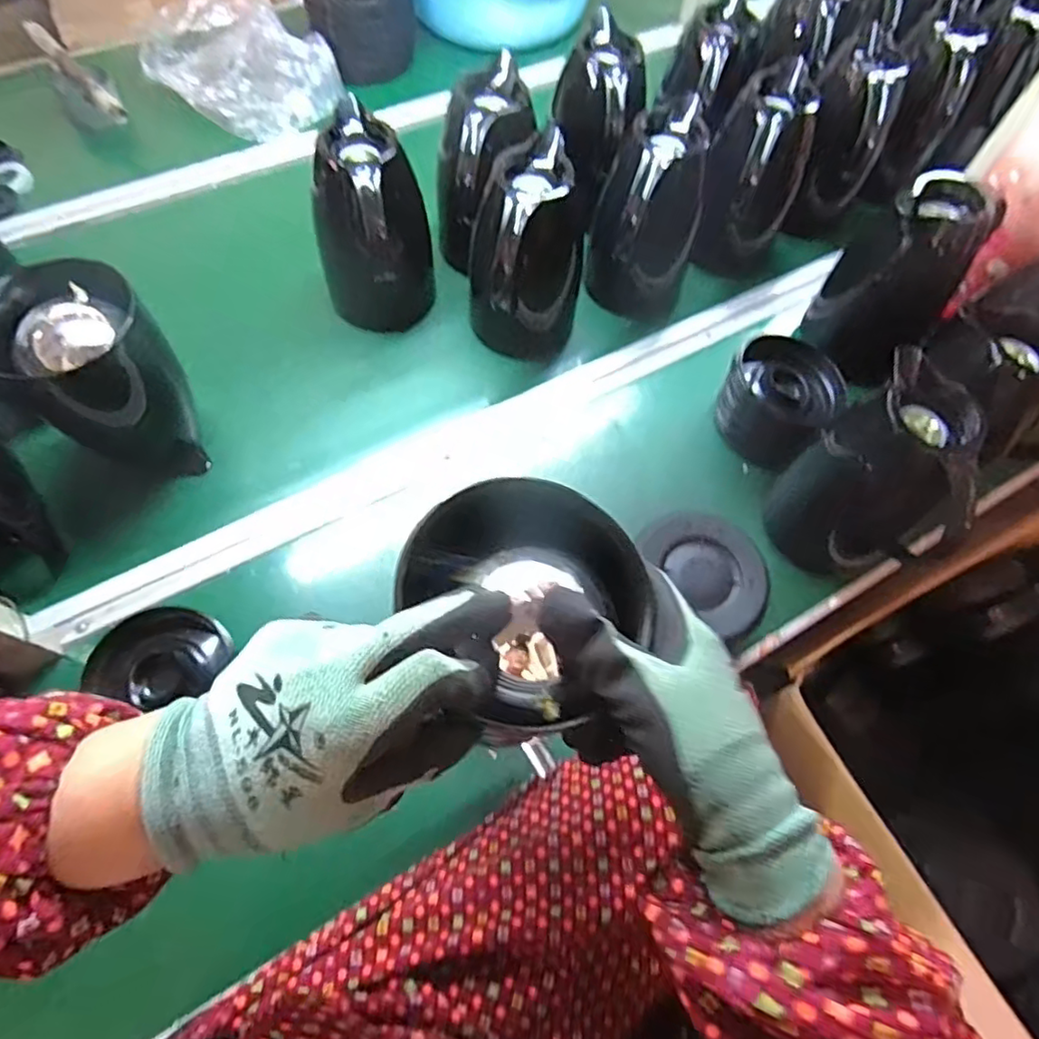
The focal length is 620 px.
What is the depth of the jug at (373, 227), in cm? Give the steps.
Edge pixels: (348, 93), (396, 332)
Real size ≈ 26.8 cm
Apparent size = √((396 − 348)² + (332 − 93)²) = 244 px
Distance = focal length × real size / apparent size = 620 × 26.8 / 244 = 68.1 cm
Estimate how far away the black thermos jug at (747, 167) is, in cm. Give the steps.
Edge pixels: (792, 56), (719, 276)
Real size ≈ 28.1 cm
Apparent size = √((792 − 719)² + (276 − 56)²) = 232 px
Distance = focal length × real size / apparent size = 620 × 28.1 / 232 = 75.1 cm
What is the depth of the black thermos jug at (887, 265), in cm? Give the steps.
Edge pixels: (959, 173), (838, 370)
Real size ≈ 25.1 cm
Apparent size = √((959 − 838)² + (370 − 173)²) = 231 px
Distance = focal length × real size / apparent size = 620 × 25.1 / 231 = 67.4 cm
